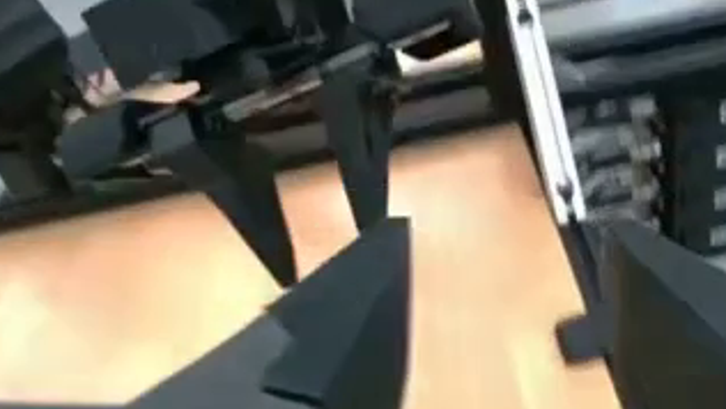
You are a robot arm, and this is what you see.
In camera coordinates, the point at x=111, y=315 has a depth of 50.9 centimetres.
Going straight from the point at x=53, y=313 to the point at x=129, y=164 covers 22.4 centimetres.
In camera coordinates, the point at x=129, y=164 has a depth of 34.4 centimetres.
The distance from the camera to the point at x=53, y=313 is 52.4 centimetres.
